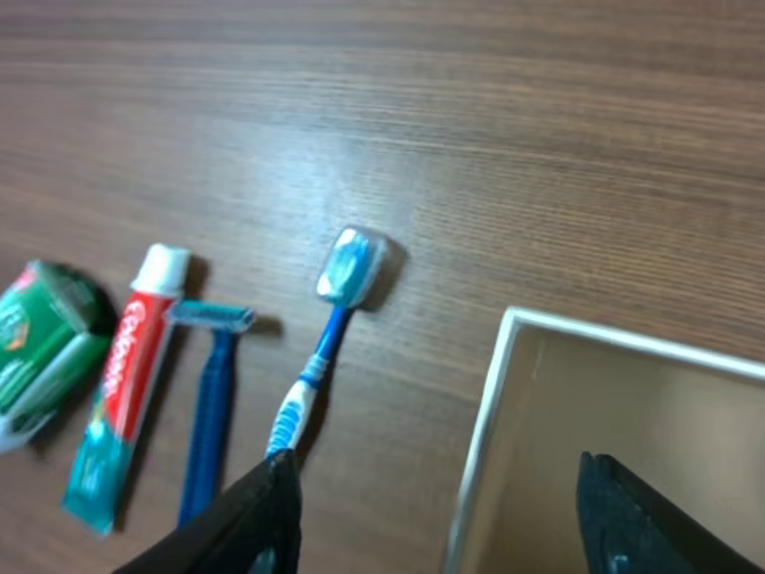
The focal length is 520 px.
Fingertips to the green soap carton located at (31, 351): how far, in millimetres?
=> 254 millimetres
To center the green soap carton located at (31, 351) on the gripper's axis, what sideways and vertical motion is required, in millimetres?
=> left by 204 millimetres, down by 60 millimetres
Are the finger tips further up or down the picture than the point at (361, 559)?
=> up
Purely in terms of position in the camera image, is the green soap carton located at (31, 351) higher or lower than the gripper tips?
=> higher
